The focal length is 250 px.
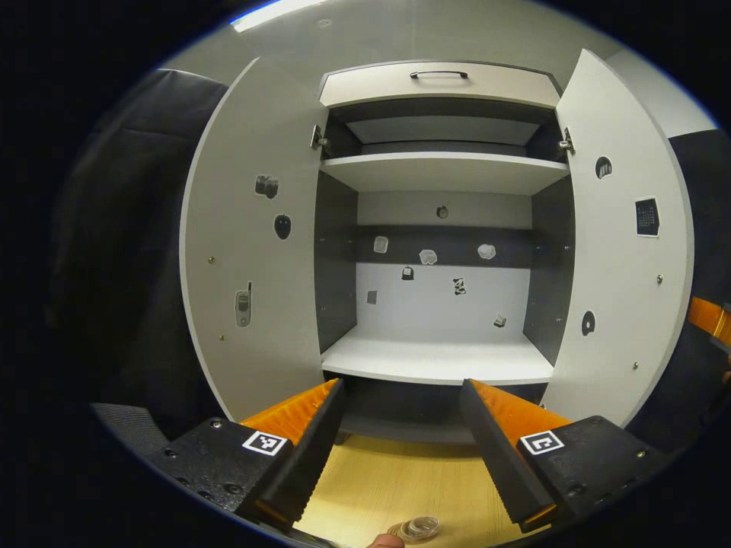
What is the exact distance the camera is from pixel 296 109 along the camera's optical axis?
31.2 cm

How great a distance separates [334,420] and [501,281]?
0.581m

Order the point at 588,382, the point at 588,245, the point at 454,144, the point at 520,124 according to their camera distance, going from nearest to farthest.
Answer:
the point at 588,382
the point at 588,245
the point at 520,124
the point at 454,144

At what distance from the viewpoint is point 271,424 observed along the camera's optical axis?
3.48 inches

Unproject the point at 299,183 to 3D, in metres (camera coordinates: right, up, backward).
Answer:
(-0.115, 0.170, -0.372)

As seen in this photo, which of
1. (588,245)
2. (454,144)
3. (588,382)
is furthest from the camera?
(454,144)

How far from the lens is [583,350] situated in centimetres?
22.8

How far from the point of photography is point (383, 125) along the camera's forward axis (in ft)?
1.671

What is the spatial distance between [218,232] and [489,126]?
0.606 meters

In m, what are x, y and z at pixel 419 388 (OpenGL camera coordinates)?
(0.139, -0.365, -0.599)

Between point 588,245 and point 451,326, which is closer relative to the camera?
point 588,245

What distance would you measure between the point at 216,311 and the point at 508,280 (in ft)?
2.042

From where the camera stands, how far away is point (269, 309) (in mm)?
319

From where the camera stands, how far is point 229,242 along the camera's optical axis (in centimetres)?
24.8

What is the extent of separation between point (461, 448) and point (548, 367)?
0.361 meters

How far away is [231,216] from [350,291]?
1.434 feet

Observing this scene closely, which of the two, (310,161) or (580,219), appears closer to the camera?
(580,219)

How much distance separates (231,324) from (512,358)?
1.655ft

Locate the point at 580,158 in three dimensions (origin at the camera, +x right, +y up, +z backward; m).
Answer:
(0.327, 0.217, -0.227)

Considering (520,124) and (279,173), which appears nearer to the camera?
(279,173)

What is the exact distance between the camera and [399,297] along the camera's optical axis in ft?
2.151

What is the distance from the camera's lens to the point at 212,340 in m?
0.219

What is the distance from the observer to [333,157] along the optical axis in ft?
1.572
